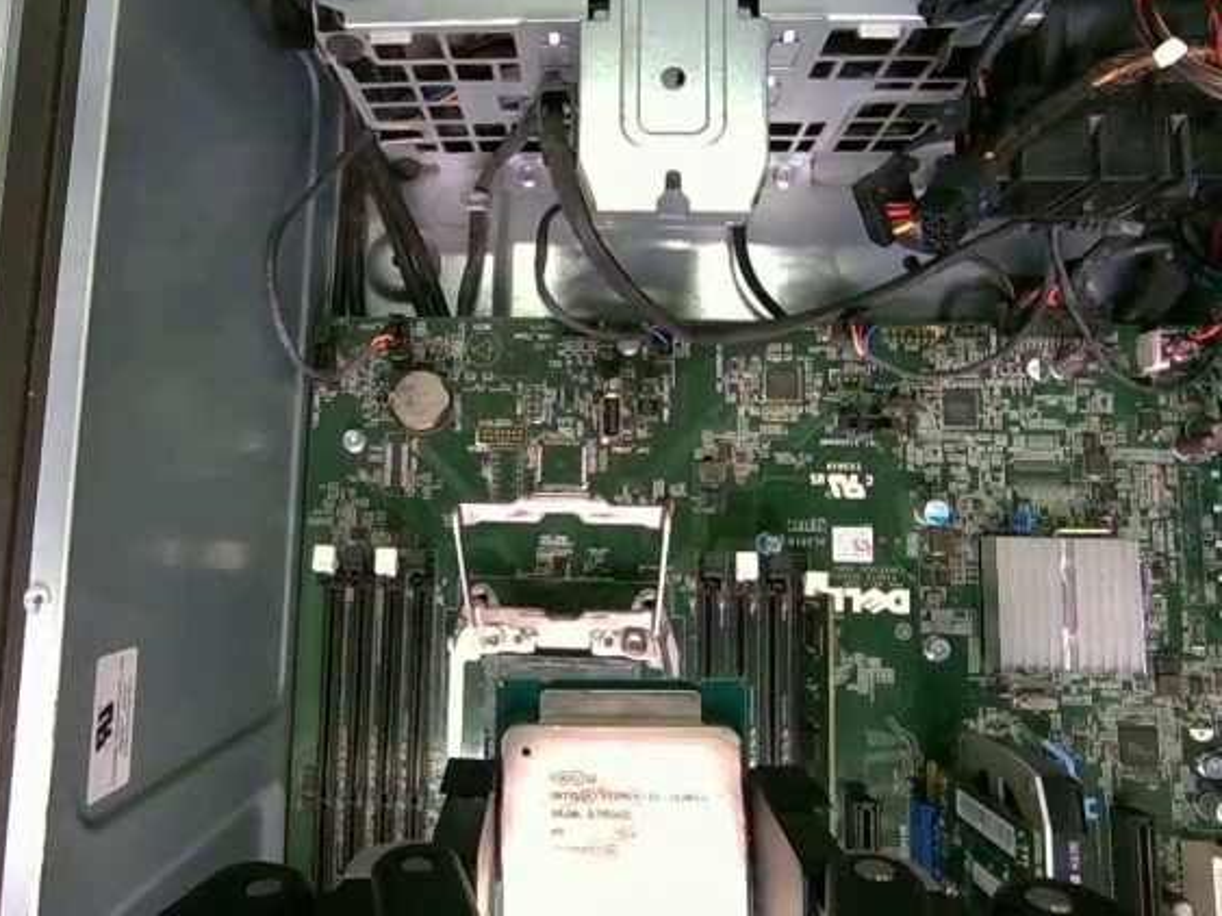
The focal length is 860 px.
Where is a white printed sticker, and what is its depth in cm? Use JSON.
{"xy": [116, 682], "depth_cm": 18.4}
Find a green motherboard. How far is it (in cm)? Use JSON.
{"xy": [871, 524], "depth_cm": 28.3}
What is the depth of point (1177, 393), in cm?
27.9
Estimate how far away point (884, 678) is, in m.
0.276
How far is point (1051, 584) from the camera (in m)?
0.266
